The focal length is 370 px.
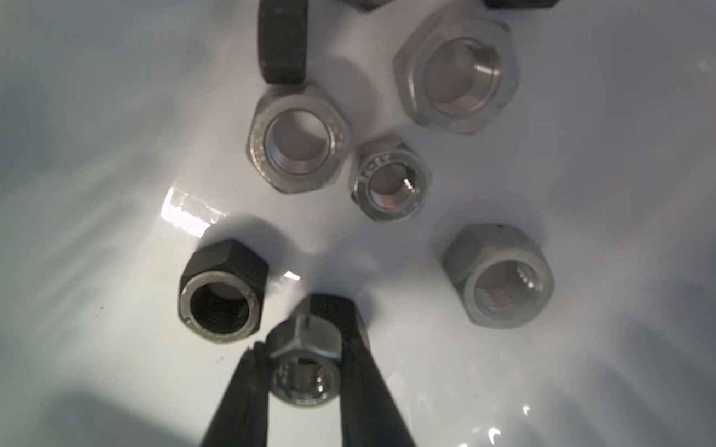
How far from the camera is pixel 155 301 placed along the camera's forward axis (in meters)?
0.110

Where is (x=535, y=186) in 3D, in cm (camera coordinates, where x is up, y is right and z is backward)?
(1.0, 4.7, -11.2)

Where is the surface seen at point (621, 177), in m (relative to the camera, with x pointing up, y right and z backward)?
(0.013, 0.069, -0.113)

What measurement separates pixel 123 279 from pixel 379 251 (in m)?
0.079

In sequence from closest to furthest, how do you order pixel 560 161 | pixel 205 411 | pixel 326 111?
1. pixel 326 111
2. pixel 560 161
3. pixel 205 411

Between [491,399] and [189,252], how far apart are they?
0.110 meters

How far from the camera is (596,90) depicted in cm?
10.2

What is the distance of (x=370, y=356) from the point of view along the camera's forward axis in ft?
0.311

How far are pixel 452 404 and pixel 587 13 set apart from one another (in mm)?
116

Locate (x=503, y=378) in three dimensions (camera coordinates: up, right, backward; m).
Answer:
(-0.047, 0.046, -0.140)

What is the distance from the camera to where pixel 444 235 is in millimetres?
115

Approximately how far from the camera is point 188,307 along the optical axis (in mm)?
98

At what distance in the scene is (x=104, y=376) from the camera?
0.391 ft

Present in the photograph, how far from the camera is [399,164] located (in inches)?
3.85

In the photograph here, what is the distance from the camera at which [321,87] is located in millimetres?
90

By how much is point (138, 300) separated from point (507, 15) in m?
0.127

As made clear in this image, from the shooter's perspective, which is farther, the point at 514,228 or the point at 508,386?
the point at 508,386

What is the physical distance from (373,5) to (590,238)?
0.288 feet

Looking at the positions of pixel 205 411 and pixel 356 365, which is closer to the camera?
pixel 356 365

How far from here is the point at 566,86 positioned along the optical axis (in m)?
0.101

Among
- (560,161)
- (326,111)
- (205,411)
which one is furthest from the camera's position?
(205,411)
